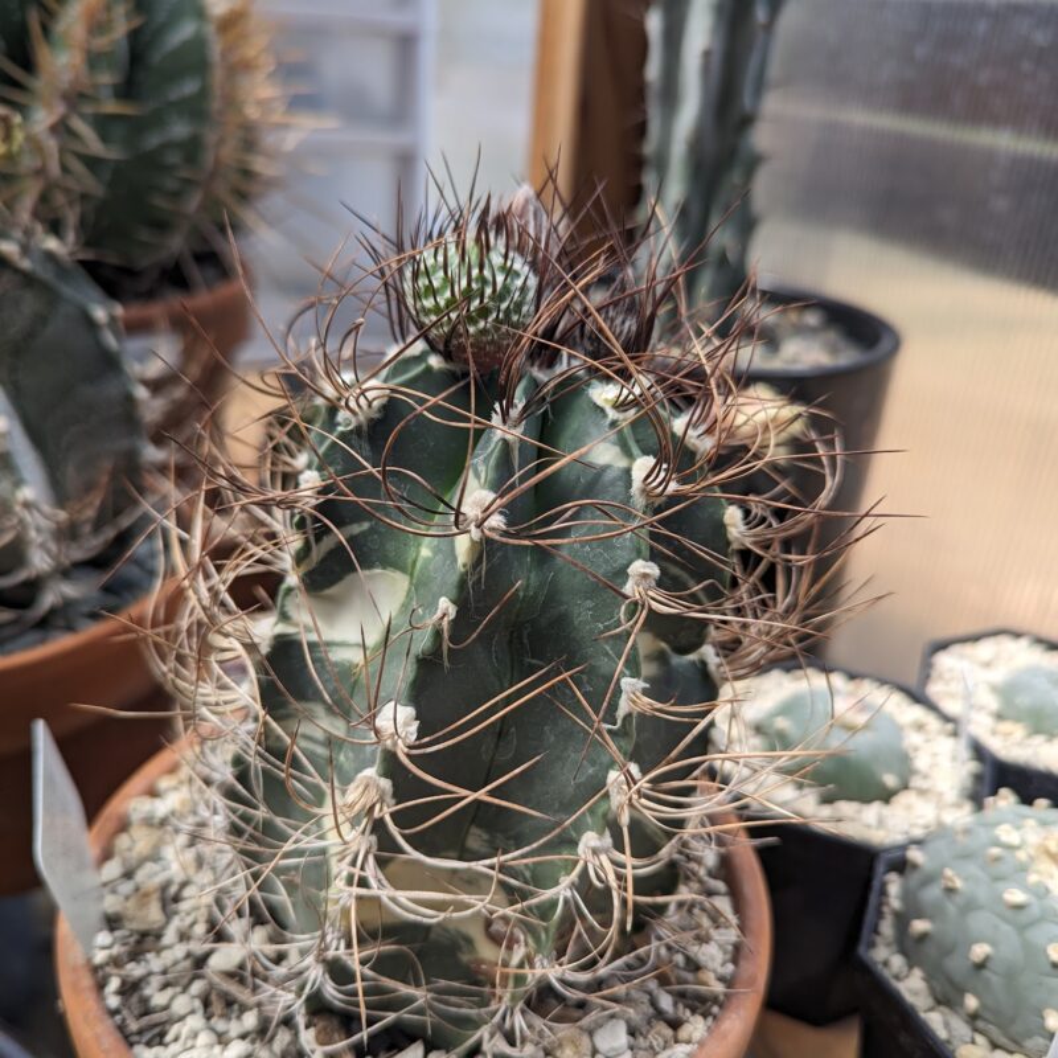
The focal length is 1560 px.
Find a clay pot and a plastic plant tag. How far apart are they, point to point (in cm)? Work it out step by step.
Clay pot: at (189, 351), depth ≈ 50.6 cm
Plastic plant tag: at (64, 841), depth ≈ 32.5 cm
Gap across the image ≈ 12.3 cm
Depth gap = 50.6 - 32.5 = 18.1 cm
Total distance = sqrt(gap across the image^2 + depth gap^2) = sqrt(12.3^2 + 18.1^2) = 21.9 cm
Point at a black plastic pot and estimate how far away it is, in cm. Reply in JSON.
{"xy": [819, 907], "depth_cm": 38.3}
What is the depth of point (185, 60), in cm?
51.1
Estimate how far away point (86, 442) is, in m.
0.420
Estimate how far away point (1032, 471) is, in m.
0.494
